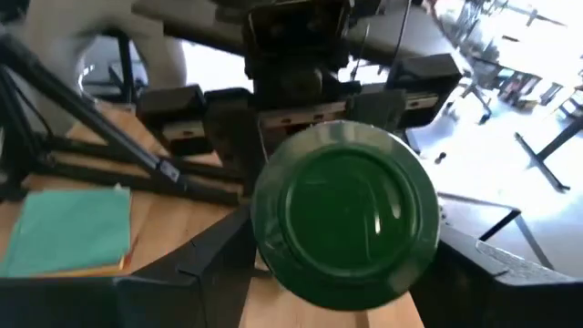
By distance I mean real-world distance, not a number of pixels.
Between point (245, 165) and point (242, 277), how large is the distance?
83mm

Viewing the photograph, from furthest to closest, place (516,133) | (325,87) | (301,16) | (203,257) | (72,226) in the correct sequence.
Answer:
(516,133), (72,226), (325,87), (301,16), (203,257)

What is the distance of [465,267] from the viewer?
0.07 m

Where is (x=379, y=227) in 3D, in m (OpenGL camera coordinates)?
(0.019, -0.014, -0.067)

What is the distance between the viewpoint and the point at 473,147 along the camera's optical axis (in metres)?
2.46

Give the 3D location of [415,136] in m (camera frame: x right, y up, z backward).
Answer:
(0.943, 0.222, -2.332)

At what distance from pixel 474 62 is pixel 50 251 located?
6.815 feet

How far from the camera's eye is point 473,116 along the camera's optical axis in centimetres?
289.2

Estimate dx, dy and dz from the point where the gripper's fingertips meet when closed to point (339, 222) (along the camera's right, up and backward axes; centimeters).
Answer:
(-0.1, 0.5, 4.1)

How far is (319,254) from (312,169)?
0.064 ft

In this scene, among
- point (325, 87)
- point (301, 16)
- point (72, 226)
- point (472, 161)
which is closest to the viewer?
point (301, 16)

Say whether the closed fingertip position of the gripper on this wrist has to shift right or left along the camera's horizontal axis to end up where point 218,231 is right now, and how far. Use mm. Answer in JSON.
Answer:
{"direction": "left", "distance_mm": 32}

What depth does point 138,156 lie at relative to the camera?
0.42 meters

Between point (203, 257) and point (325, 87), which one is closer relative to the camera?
point (203, 257)

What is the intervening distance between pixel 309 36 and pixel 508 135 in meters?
3.30

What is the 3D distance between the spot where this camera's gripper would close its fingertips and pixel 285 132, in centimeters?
9.0

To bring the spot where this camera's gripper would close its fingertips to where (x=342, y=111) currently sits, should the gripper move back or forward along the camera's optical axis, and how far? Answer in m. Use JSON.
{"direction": "forward", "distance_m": 0.067}

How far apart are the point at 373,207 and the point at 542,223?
2532 mm

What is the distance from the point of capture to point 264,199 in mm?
72

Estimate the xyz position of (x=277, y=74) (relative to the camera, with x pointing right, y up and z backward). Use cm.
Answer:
(-1.1, 4.9, -16.1)

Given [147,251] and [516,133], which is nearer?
[147,251]

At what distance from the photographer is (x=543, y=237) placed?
1.87 meters

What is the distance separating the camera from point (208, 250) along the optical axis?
69 mm

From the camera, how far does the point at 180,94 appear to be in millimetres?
156

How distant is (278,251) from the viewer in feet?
0.23

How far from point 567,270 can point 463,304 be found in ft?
7.69

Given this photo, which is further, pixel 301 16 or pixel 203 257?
pixel 301 16
